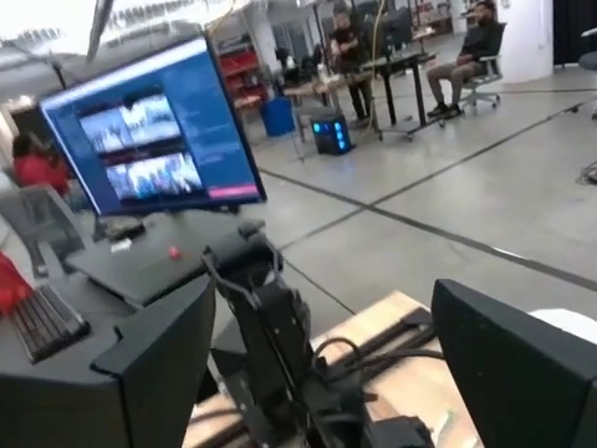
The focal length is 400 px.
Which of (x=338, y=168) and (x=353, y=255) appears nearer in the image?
(x=353, y=255)

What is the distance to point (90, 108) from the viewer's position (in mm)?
1136

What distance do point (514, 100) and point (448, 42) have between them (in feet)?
3.86

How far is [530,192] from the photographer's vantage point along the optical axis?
3177 millimetres

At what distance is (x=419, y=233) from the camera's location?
9.980 ft

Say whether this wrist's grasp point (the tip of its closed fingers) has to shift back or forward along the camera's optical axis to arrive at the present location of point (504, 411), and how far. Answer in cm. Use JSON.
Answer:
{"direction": "back", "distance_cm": 3.1}

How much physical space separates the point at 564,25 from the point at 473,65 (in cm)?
175.5

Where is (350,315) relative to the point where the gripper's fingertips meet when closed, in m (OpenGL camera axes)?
(0.294, -0.517, -2.275)

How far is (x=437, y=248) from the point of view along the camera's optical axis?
2.79m

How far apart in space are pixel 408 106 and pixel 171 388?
6.13 meters

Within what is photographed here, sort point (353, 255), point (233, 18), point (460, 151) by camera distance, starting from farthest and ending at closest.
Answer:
point (233, 18) → point (460, 151) → point (353, 255)

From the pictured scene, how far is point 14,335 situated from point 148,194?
551mm

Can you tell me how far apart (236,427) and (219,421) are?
0.05 meters

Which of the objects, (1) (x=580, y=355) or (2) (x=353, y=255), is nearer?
(1) (x=580, y=355)

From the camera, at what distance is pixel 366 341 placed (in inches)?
34.19

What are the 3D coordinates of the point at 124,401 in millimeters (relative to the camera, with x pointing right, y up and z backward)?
(-26, -27, -60)

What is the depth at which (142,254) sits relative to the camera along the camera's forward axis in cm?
126.1

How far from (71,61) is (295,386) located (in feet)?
18.20

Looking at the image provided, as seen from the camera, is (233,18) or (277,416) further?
(233,18)

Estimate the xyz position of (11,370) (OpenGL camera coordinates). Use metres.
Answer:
(-0.713, -0.363, -0.977)

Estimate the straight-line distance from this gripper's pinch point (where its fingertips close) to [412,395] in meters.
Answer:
0.71

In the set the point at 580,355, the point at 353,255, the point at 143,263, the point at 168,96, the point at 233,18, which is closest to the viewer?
the point at 580,355

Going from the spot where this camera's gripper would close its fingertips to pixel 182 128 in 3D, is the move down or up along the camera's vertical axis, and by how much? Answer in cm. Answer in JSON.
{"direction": "up", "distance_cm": 26.3}

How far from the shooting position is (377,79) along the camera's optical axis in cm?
555.9

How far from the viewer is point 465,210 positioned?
3161 mm

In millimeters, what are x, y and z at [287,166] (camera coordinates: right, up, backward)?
(-143, 763, -5370)

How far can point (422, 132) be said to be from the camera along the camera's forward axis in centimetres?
524.0
